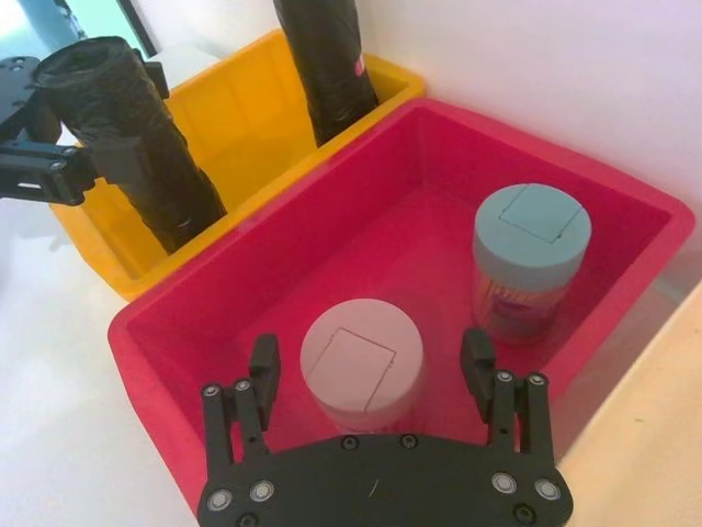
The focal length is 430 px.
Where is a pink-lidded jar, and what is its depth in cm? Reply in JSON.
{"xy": [362, 368], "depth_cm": 16.4}
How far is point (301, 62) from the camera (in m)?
0.27
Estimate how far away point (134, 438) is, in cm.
25.9
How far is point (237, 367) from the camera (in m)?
0.27
